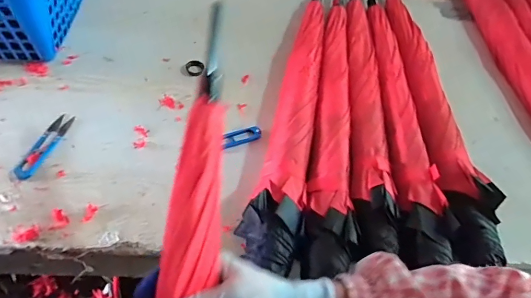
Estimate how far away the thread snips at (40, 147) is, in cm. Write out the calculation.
Edges: (70, 117), (16, 180)
True size ~ 11.7 cm
Apparent size = sqrt((70 - 16)**2 + (180 - 117)**2) = 83 px
Focal length ~ 390 px
Depth = focal length * true size / apparent size = 390 * 11.7 / 83 = 55.0 cm
